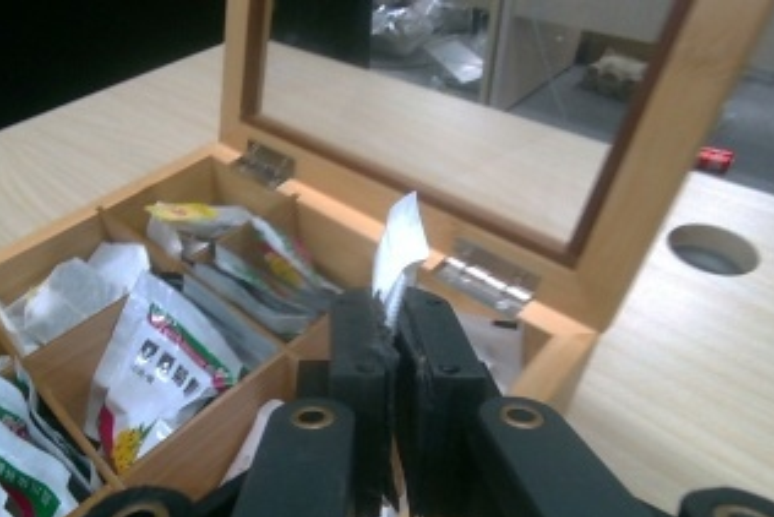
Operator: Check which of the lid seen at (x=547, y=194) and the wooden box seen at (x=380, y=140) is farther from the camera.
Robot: the wooden box
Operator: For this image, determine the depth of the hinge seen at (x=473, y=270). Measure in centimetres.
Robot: about 21.6 centimetres
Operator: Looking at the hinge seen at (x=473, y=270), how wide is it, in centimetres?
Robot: about 1.8 centimetres
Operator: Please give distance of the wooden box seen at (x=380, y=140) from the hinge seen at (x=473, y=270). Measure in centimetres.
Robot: about 7.8 centimetres
